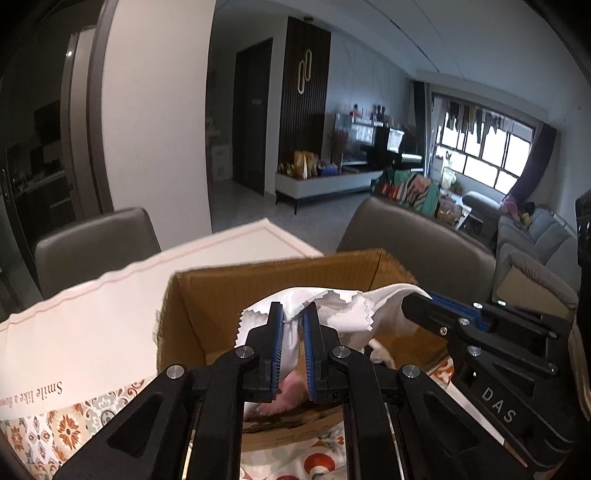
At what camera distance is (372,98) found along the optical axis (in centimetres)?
280.3

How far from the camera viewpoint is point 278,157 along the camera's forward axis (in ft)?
7.914

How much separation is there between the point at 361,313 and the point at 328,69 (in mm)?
3022

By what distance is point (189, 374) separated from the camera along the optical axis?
0.065 metres

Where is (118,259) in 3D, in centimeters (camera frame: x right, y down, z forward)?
(-41.0, 1.8, 42.0)

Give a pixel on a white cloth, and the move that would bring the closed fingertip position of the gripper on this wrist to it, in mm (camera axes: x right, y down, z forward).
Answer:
[344, 314], offset (29, 0, -9)

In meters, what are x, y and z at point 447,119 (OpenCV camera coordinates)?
(3.405, -2.904, 3.482)

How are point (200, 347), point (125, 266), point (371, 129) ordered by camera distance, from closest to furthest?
point (200, 347) → point (125, 266) → point (371, 129)

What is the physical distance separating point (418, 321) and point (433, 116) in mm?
5308

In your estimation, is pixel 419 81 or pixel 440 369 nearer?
pixel 440 369

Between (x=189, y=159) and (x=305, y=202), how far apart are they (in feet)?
5.658

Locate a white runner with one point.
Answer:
(92, 321)

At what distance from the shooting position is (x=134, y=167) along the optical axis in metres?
0.929

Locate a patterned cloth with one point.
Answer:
(55, 432)

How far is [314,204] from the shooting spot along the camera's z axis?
2.764 meters

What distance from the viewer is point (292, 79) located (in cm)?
195.3

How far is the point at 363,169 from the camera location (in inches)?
120.28

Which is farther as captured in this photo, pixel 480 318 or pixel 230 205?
pixel 230 205

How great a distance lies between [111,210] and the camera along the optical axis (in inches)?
37.19

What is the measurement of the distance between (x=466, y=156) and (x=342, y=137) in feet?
11.386

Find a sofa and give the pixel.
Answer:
[528,240]

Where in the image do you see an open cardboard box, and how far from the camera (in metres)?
(259, 284), 0.229 metres
